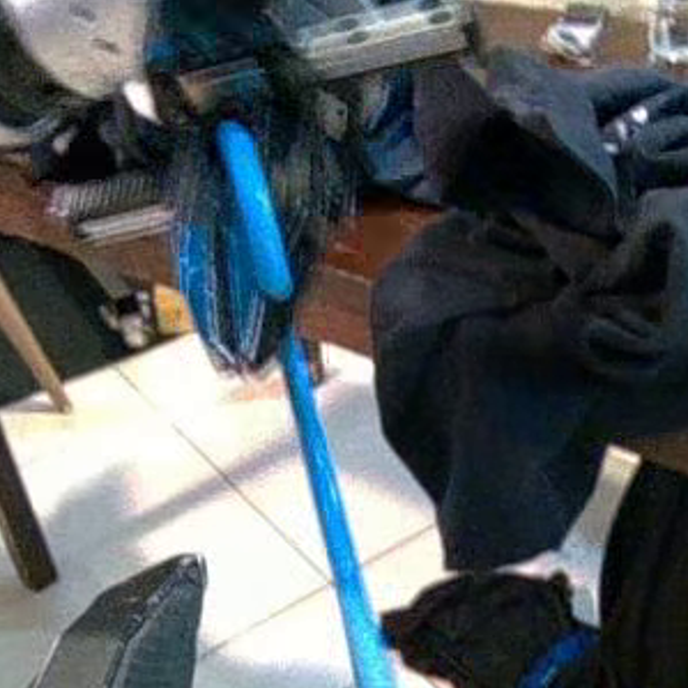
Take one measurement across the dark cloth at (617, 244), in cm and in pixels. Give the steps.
Actual size ~ 24.0 cm
Opposite edges: (580, 508), (643, 71)
Apparent size = sqrt((643 - 580)**2 + (508 - 71)**2) = 442 px
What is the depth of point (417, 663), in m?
1.043
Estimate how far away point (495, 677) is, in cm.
101.9
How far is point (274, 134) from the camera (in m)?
0.222
